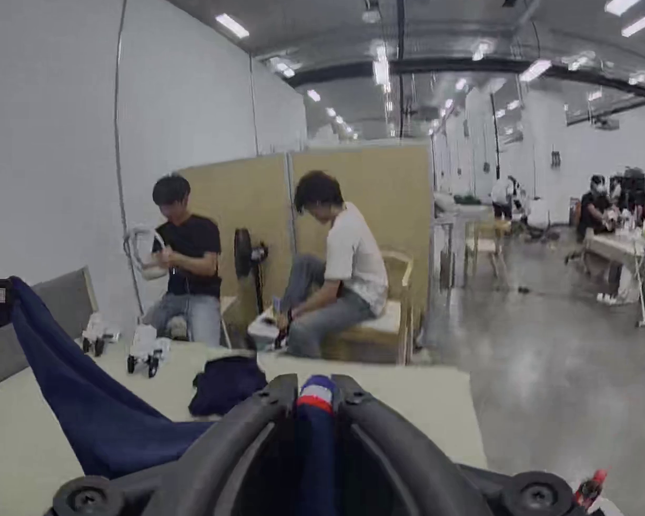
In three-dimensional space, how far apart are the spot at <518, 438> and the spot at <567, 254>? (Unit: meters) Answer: ~4.2 m
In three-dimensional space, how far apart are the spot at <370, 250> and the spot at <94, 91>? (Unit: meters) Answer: ~2.1 m
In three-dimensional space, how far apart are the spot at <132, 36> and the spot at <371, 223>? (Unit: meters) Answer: ~2.4 m
